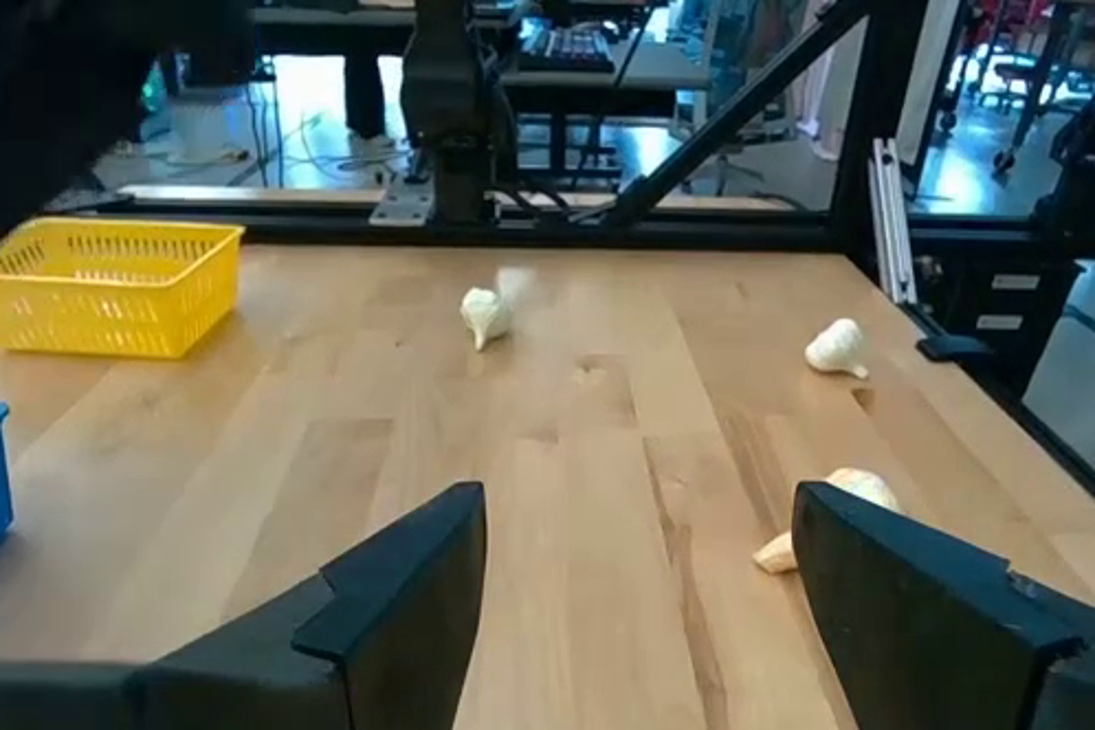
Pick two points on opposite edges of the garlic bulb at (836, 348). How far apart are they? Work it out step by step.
Real span ≈ 3.6 cm
Opposite edges: (808, 348), (863, 348)
Span in the image = 863 − 808 = 55 px
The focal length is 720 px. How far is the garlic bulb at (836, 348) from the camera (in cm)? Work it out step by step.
Distance from the camera = focal length × real span / span in the image = 720 × 3.6 / 55 = 47.1 cm
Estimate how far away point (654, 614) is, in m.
0.294
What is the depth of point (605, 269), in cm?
61.9
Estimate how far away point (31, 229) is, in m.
0.499
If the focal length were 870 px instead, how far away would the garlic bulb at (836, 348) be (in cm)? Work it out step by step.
Distance from the camera = focal length × real span / span in the image = 870 × 3.6 / 55 = 56.9 cm
